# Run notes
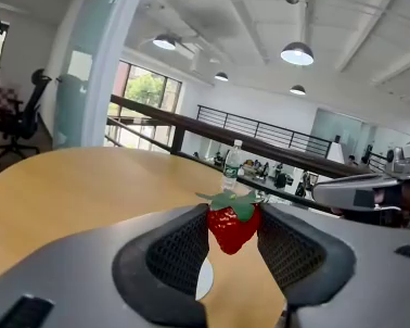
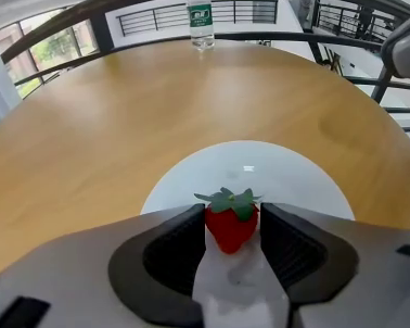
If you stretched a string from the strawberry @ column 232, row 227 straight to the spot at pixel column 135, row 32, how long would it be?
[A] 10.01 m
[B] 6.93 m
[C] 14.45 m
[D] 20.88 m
[B] 6.93 m
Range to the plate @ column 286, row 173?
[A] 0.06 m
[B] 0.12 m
[B] 0.12 m
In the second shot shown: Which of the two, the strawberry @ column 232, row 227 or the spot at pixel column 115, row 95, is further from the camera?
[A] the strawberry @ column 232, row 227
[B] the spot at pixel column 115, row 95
[B] the spot at pixel column 115, row 95
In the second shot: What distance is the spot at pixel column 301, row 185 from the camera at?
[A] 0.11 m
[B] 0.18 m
[A] 0.11 m
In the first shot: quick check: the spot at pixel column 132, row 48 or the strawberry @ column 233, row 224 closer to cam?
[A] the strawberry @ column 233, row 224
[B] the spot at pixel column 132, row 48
[A] the strawberry @ column 233, row 224
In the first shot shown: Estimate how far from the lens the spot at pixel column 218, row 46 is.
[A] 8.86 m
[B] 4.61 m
[B] 4.61 m
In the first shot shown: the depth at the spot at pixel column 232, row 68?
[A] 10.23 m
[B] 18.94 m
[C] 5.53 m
[C] 5.53 m
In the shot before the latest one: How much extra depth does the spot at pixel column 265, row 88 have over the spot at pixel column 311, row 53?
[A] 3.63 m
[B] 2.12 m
[A] 3.63 m
